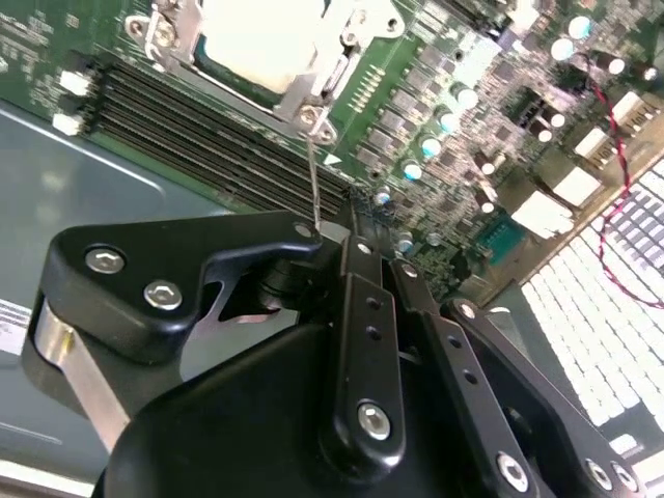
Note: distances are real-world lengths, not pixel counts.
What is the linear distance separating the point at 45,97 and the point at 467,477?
9.05 inches

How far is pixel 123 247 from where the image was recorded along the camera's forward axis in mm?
77

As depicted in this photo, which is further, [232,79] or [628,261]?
[232,79]

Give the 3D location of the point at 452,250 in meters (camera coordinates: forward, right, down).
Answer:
(0.237, 0.070, 0.002)

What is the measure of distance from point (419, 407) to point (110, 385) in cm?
5.5

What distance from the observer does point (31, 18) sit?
0.573ft

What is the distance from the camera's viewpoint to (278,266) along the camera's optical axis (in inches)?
4.21

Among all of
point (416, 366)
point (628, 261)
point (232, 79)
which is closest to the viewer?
point (416, 366)

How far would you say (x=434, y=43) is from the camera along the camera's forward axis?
0.176 metres

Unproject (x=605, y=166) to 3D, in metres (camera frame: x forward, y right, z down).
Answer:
(0.186, 0.125, -0.037)

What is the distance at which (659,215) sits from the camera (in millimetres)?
155

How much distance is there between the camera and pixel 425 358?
0.089 meters

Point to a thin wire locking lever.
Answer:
(313,176)

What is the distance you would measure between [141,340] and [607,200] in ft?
0.626

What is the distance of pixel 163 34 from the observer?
0.564 ft

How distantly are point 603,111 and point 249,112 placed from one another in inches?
6.24

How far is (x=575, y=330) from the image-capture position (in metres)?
0.166

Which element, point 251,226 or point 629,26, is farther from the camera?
point 629,26
